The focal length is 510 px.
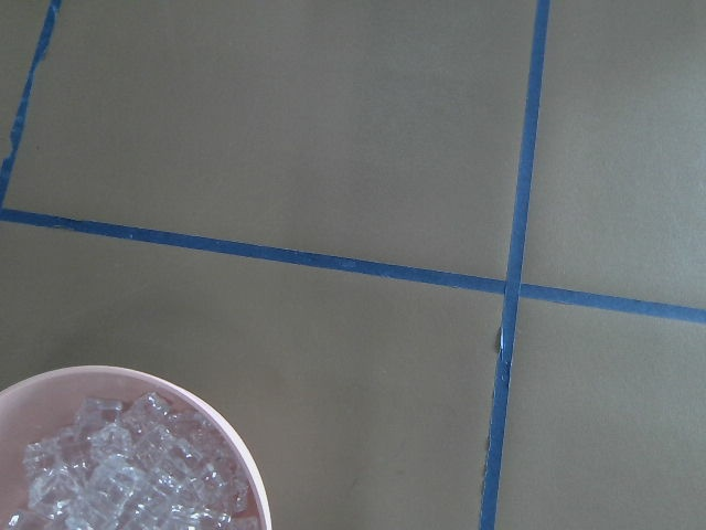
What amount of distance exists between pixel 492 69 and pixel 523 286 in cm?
17.5

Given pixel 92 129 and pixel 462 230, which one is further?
pixel 92 129

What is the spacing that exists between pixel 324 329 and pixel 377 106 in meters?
0.180

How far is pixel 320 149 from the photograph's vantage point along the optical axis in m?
0.399

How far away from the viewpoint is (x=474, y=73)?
405 mm

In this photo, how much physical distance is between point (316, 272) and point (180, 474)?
16.2 centimetres

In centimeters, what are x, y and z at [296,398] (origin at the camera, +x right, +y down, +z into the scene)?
(-4.2, 9.7, 36.7)

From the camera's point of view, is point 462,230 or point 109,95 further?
point 109,95

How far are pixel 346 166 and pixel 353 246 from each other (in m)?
0.064

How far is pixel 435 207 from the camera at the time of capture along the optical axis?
0.388 m

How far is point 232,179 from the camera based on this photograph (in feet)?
1.305

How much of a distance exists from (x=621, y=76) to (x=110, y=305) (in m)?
0.432

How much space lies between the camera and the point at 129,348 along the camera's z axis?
1.239 ft

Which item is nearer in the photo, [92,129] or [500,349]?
[500,349]

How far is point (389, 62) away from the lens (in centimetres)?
41.0

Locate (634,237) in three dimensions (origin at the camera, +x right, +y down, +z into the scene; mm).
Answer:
(208, -19, 378)

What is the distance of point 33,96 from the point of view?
41.6 centimetres

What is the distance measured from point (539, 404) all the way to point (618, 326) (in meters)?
0.081

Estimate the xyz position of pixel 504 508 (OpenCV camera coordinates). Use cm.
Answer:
(10.3, 16.8, 34.9)

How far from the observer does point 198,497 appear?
1.036ft

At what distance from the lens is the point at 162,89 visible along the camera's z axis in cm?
41.3

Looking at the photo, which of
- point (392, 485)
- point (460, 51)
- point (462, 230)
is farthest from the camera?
point (460, 51)

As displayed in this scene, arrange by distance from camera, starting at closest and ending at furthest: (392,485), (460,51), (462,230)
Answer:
(392,485), (462,230), (460,51)
